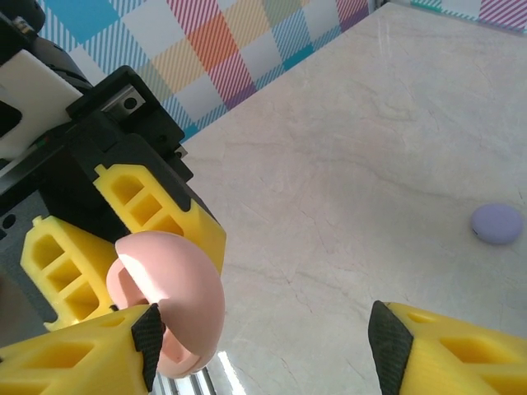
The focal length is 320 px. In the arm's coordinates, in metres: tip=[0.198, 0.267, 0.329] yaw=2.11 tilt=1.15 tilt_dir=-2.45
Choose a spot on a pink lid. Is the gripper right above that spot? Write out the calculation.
Pink lid: pixel (174, 305)
Going straight down, the gripper lands: below the picture
Gap right in the picture ~ -0.024 m
Gap up in the picture ~ 0.003 m
Picture right, in the arm's axes = (cos(yaw), sin(yaw)) = (cos(2.11), sin(2.11)) = (-0.513, 0.858)
Picture up, in the arm's axes = (-sin(yaw), cos(yaw)) = (-0.858, -0.513)
Move = gap right * picture right + gap up * picture up = -0.024 * (-0.513, 0.858) + 0.003 * (-0.858, -0.513) = (0.010, -0.022) m
Target = tip + move = (0.198, 0.267) + (0.010, -0.022) = (0.208, 0.245) m
Distance to move = sqrt(0.010**2 + (-0.022)**2) = 0.024 m
Lined up (within 0.02 m)? 0.024 >= 0.02, so no
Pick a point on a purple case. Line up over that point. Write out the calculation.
Purple case: pixel (496, 223)
Going straight down, the gripper lands: below the picture
Gap right in the picture ~ 0.186 m
Gap up in the picture ~ 0.177 m
Picture right, in the arm's axes = (cos(yaw), sin(yaw)) = (cos(2.11), sin(2.11)) = (-0.513, 0.858)
Picture up, in the arm's axes = (-sin(yaw), cos(yaw)) = (-0.858, -0.513)
Move = gap right * picture right + gap up * picture up = 0.186 * (-0.513, 0.858) + 0.177 * (-0.858, -0.513) = (-0.247, 0.069) m
Target = tip + move = (0.198, 0.267) + (-0.247, 0.069) = (-0.049, 0.336) m
Distance to move = sqrt((-0.247)**2 + 0.069**2) = 0.256 m
Lined up already (within 0.02 m)? 0.256 >= 0.02, so no
